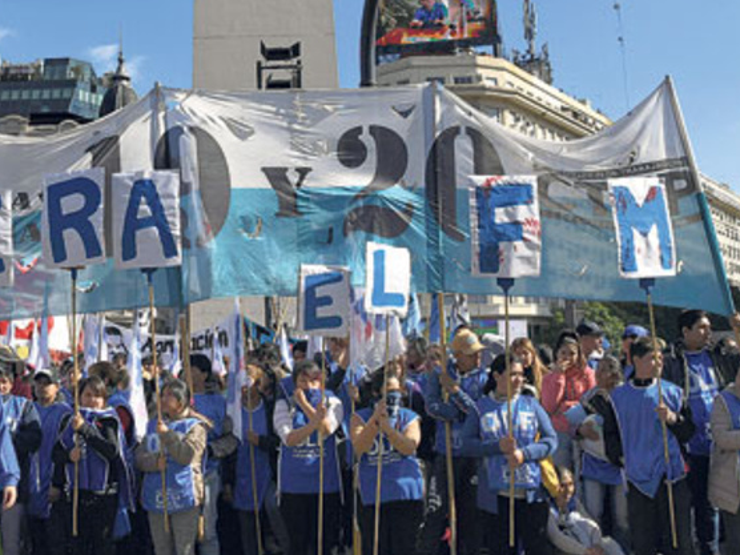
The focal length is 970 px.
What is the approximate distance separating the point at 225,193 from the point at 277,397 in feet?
7.29

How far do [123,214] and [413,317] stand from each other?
304 inches

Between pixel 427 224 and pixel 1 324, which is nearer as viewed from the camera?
pixel 427 224

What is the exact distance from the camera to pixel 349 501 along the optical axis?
8.29 metres

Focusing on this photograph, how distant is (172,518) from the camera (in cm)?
680

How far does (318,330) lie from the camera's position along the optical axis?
7.23 metres

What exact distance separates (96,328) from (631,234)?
28.8 feet

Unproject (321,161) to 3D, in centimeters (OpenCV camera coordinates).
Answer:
(-47, -112, 935)

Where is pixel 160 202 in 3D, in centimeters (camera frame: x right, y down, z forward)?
(-158, -56, 723)

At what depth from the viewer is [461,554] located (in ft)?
28.0

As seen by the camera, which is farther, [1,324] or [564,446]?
[1,324]

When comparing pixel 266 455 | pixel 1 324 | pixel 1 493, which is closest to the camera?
pixel 1 493

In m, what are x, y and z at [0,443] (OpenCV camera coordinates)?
(-2.37, 1.07, 6.08)

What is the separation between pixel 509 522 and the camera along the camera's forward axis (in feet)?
21.5

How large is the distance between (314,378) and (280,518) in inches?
80.5

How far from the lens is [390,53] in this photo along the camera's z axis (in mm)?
71123

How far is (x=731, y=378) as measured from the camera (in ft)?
25.6

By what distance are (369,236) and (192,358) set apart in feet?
6.57

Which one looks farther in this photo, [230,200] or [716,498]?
[230,200]

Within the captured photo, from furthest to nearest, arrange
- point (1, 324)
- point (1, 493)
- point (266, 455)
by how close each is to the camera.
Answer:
point (1, 324) → point (266, 455) → point (1, 493)

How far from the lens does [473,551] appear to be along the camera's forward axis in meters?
7.71

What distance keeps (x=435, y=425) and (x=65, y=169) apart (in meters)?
4.23

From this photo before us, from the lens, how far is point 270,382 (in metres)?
8.37
